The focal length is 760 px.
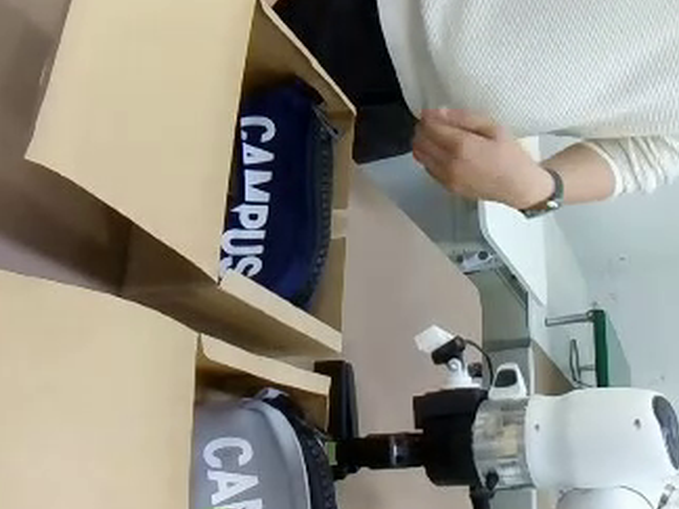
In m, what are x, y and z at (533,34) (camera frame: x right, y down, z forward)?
(0.216, -0.255, 0.826)

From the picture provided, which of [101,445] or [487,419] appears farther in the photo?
[487,419]

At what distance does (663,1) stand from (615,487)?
527 millimetres

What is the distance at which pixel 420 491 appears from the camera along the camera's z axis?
979 mm

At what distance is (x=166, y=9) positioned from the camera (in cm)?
43.5

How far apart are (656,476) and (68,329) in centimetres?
48.3

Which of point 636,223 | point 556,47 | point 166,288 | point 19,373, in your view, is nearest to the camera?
point 19,373

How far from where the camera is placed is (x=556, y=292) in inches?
96.03

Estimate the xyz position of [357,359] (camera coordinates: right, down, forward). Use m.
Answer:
(0.019, 0.119, 0.860)

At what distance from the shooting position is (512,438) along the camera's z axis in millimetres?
642

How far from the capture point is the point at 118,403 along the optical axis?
389 millimetres

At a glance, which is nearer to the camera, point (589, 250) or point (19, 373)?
point (19, 373)

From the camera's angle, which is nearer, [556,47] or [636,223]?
[556,47]

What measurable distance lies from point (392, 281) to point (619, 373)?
5.623ft

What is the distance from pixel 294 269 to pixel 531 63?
16.25 inches

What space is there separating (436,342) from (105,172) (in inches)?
16.65

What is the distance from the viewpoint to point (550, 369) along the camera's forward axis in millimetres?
2225

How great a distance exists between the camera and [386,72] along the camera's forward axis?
3.085ft

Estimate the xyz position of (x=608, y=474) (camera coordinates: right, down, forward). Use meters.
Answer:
(0.226, 0.185, 0.594)

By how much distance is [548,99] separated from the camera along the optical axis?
2.836ft

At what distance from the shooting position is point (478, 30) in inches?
33.31

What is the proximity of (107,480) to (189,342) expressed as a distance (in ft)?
0.344

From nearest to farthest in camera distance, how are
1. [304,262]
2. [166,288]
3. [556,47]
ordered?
[166,288], [304,262], [556,47]
